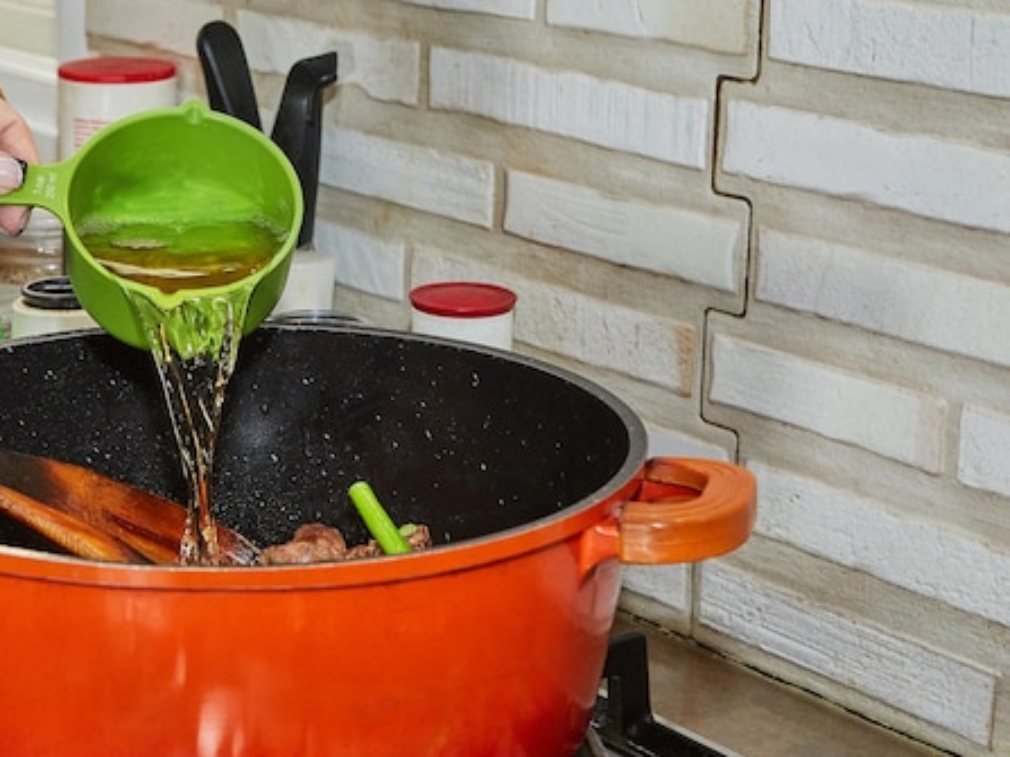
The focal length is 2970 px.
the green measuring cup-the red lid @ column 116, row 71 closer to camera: the green measuring cup
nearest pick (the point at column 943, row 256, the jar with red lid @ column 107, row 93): the point at column 943, row 256
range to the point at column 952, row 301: 103.2 centimeters
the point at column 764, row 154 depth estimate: 107.9 centimeters
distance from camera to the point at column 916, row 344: 104.6 centimeters
